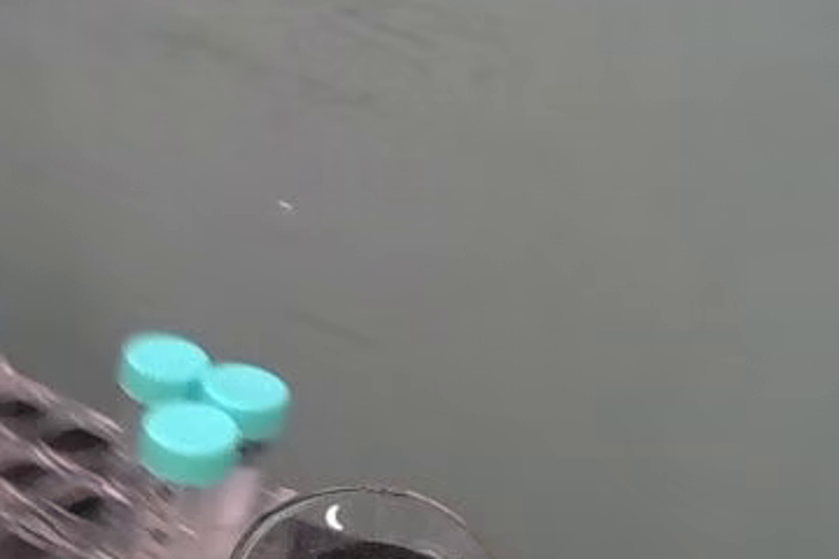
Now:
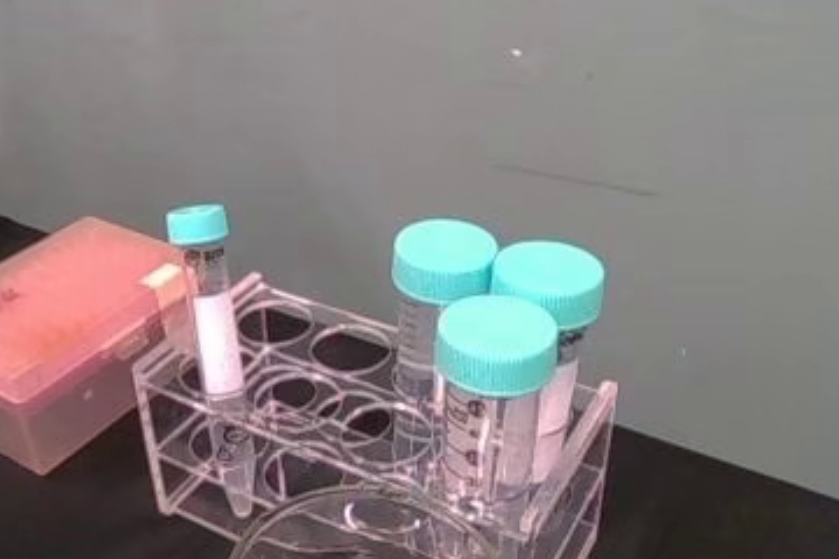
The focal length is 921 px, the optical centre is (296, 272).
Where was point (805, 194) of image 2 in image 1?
[497, 362]
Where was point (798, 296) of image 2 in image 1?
[486, 449]
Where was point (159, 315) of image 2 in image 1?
out of view
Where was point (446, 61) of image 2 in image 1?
[221, 200]
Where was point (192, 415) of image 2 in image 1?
out of view
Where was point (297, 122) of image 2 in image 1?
[79, 230]
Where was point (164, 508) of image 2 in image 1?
out of view
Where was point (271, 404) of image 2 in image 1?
out of view
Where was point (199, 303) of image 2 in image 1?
out of view
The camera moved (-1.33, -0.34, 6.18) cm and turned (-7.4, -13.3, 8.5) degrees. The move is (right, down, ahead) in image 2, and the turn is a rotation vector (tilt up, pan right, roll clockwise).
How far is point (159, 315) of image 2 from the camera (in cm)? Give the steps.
In image 1: out of view, so can't triangulate
Depth by eye ≈ 42.1 cm
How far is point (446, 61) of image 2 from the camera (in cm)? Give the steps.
In image 1: (221, 200)
Lens distortion: small
Corrected for the turn = (221, 200) rotated by (7.4, 13.3, -8.5) degrees = (417, 74)
Shift in x = 417 - 446 = -29 px
Pixels from centre = 417 - 296 = 121 px
Depth = (focal length × move right - pixels from centre × move ahead) / shift = (921 × (-1.33) - 121 × 6.18) / (-29) = (-1224.93 - 747.78) / (-29) = -1972.71 / (-29) = 68.0 cm
